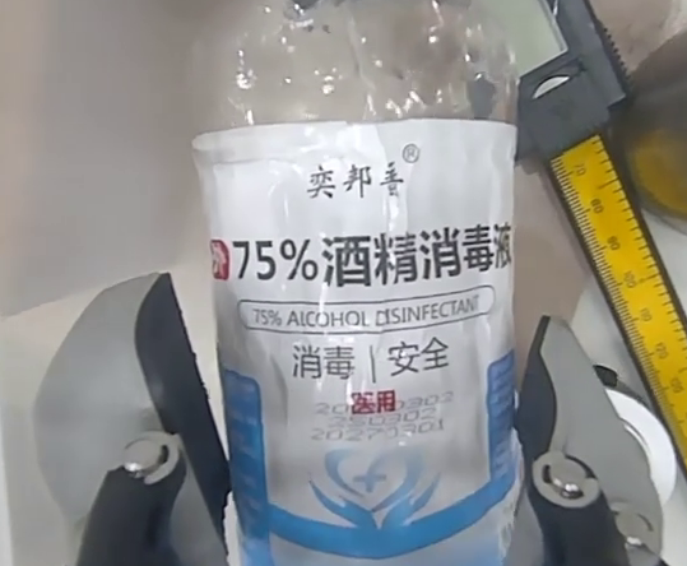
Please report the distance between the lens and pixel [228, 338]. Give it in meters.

0.10 m

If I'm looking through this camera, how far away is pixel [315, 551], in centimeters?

10 cm

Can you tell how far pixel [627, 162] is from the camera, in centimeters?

14 cm

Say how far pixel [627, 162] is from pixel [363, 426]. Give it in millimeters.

95 mm

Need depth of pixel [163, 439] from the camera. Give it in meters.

0.09 m

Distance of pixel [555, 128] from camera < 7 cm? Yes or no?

no

